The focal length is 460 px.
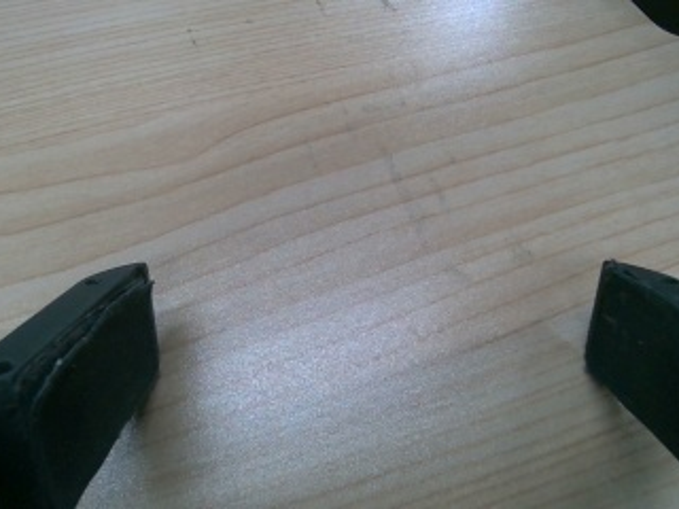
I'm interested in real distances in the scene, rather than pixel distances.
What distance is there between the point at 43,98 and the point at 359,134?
0.302ft

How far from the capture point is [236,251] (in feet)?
0.360

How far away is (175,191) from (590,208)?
0.345 ft

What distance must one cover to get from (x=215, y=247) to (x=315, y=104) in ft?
0.168

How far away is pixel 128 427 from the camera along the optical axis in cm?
9.1

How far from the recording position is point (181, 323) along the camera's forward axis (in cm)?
10.1

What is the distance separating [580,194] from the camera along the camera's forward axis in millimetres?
119

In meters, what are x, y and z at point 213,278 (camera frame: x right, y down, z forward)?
(-0.029, 0.006, 0.106)

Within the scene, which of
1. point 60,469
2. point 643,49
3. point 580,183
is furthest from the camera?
point 643,49

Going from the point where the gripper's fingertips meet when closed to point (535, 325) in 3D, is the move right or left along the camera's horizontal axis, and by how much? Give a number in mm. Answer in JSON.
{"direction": "right", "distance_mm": 38}

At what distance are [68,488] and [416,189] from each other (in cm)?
9.4

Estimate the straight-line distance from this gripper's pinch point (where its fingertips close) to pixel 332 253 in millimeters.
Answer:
11

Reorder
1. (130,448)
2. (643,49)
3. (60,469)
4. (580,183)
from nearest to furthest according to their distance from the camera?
(60,469) < (130,448) < (580,183) < (643,49)

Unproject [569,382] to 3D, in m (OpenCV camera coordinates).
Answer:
(0.048, 0.027, 0.098)

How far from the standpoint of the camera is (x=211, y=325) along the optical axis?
10.1 centimetres

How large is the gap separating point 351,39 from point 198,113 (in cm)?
5.3

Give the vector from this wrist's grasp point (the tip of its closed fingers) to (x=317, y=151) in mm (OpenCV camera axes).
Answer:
(-11, -35, 9)

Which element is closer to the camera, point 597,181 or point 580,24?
point 597,181

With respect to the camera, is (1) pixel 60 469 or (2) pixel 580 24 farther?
(2) pixel 580 24

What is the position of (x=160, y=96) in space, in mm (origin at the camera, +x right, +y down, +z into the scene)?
(-52, -46, 131)

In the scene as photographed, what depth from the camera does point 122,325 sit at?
7.3 centimetres

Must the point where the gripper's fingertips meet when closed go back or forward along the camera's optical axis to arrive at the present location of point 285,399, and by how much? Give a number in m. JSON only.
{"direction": "back", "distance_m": 0.019}

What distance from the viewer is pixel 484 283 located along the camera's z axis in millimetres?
107

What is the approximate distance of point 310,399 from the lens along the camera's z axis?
95 mm

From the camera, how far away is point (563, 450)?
0.301 feet

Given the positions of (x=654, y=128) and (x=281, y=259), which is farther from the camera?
(x=654, y=128)

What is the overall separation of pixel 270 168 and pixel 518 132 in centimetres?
6.8
